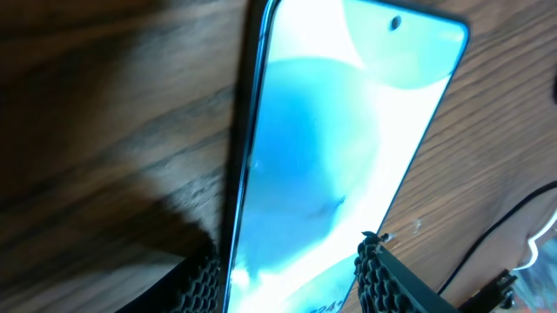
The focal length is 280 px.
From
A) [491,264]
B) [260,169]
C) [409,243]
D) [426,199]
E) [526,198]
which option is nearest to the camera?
[260,169]

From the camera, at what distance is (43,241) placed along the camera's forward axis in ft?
0.22

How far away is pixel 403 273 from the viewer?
7.6cm

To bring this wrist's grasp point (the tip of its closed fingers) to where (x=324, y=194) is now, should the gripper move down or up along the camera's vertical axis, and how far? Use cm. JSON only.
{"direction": "up", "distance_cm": 2.1}

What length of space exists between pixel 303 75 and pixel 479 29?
85mm

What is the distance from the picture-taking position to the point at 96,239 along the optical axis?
0.07 m

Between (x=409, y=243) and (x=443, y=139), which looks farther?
(x=409, y=243)

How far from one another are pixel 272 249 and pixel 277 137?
1.84 inches

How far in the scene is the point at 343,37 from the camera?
0.222ft

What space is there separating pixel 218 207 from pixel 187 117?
0.104 feet

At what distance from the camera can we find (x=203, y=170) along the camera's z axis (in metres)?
0.08

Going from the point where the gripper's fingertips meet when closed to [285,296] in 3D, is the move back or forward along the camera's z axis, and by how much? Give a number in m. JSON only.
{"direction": "forward", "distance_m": 0.029}

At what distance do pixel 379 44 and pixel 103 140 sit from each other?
7.1 centimetres

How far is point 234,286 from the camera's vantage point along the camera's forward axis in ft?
0.34

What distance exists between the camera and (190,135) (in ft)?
0.23

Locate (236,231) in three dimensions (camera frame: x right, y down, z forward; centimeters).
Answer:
(-1.3, 2.3, 8.8)

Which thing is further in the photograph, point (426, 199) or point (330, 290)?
point (426, 199)

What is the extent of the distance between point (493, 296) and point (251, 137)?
591 mm

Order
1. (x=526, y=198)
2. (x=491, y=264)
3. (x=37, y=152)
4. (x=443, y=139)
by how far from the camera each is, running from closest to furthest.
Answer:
(x=37, y=152) < (x=443, y=139) < (x=526, y=198) < (x=491, y=264)

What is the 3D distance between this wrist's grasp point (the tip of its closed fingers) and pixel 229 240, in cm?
1.7

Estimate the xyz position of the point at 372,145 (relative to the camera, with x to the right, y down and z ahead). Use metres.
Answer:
(0.031, -0.004, 0.095)

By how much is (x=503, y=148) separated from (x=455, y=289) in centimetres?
26.1

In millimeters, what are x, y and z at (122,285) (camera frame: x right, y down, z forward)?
(-48, 39, 86)

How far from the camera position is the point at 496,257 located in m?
0.39

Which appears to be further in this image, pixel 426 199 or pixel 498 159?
pixel 498 159

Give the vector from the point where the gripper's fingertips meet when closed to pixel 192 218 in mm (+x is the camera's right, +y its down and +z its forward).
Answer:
(-25, -15, -10)

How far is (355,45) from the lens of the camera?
7.1 cm
